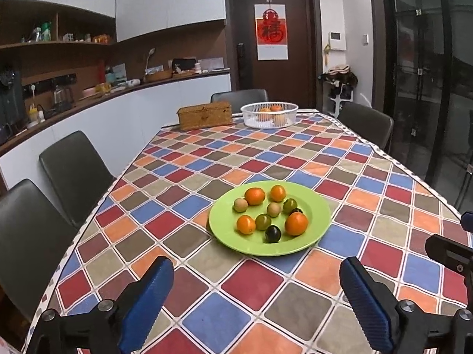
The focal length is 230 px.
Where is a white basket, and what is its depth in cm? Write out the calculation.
Position in the image: (255, 117)
Edges: (243, 117), (296, 113)
Size in pixels = √((296 - 243)² + (117 - 113)²) = 53 px
True size ≈ 23.3 cm
Depth = focal length × true size / size in pixels = 230 × 23.3 / 53 = 101.1 cm
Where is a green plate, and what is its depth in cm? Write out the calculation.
Position in the image: (222, 216)
Edges: (209, 218), (330, 218)
Size in pixels = 330 - 209 = 121 px
True size ≈ 21.9 cm
Depth = focal length × true size / size in pixels = 230 × 21.9 / 121 = 41.6 cm
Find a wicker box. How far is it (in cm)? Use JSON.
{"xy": [216, 114], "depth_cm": 101.2}
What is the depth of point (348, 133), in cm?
86.9
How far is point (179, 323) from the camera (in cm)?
25.6
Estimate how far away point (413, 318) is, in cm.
6.2
